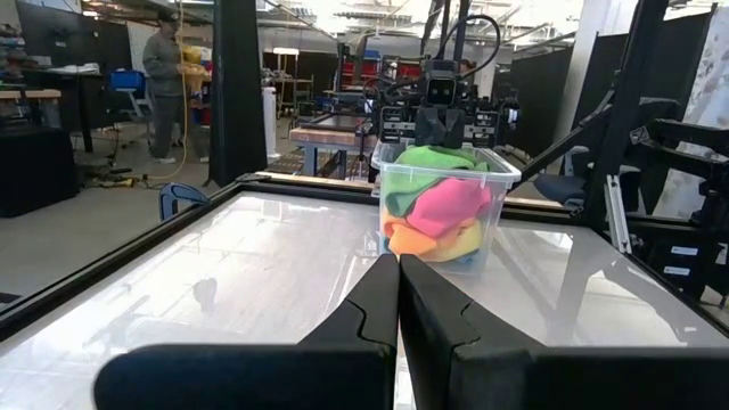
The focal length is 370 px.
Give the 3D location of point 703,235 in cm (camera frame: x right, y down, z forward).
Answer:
(65.9, 5.2, 71.5)

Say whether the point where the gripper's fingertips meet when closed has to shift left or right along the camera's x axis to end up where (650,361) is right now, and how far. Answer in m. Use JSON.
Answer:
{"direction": "right", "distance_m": 0.017}

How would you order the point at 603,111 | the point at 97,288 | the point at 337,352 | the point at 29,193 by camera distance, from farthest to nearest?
the point at 29,193
the point at 603,111
the point at 97,288
the point at 337,352

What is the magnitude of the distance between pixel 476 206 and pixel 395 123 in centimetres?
18.6

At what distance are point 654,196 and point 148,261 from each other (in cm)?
328.2

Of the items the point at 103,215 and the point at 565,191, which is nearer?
the point at 565,191

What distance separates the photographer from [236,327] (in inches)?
14.89

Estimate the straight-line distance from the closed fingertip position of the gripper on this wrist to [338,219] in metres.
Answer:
0.580

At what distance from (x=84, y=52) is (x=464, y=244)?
488.6 centimetres

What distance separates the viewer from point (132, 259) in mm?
501

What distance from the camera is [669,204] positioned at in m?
2.709

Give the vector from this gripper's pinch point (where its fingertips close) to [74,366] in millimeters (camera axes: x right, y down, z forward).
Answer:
(-263, 117, 206)

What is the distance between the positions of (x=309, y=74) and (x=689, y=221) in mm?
4659

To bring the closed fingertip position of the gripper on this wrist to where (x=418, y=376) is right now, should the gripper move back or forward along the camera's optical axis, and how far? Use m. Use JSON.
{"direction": "back", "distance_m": 0.028}

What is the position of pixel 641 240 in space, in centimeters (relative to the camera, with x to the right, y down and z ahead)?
(55.0, 6.5, 73.1)

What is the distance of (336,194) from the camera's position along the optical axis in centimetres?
79.1

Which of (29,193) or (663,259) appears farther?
(29,193)

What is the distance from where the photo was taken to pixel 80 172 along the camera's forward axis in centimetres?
356.2

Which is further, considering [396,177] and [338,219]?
[338,219]

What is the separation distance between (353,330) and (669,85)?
12.624 feet

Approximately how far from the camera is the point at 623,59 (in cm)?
64.8

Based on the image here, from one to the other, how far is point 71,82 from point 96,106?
1.316 ft

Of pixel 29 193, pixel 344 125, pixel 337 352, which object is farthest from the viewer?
pixel 29 193

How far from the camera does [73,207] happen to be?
9.668 ft

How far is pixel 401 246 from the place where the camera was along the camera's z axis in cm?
51.9

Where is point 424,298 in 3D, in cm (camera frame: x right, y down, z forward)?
(1.2, 1.9, 7.6)

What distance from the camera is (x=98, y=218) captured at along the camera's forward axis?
2.784m
